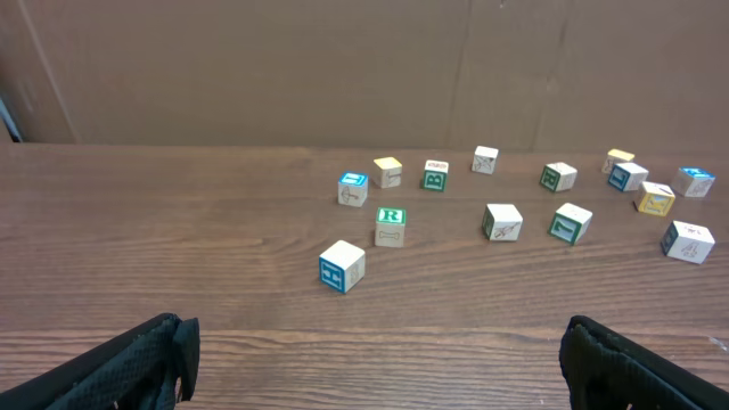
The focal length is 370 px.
is the half-hidden cube located at [571, 222] left of my fingertips?
Answer:
No.
Taking the half-hidden cube located at [571, 222] as the fixed target, in which direction, right or left, must the pale wooden cube located at [343, 257] travel within the frame?
Answer:
right
